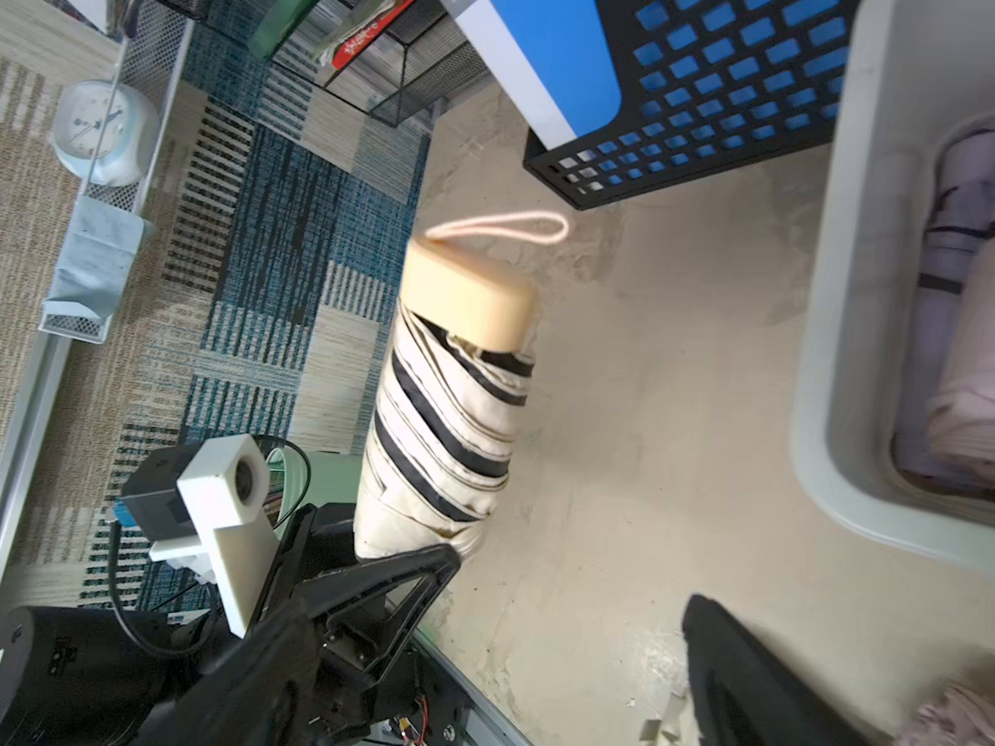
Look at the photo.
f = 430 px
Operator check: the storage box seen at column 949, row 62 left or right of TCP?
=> The storage box seen at column 949, row 62? right.
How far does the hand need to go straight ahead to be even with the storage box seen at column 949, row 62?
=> Still 17.0cm.
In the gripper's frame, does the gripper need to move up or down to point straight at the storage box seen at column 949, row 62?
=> It's up in the gripper's frame.
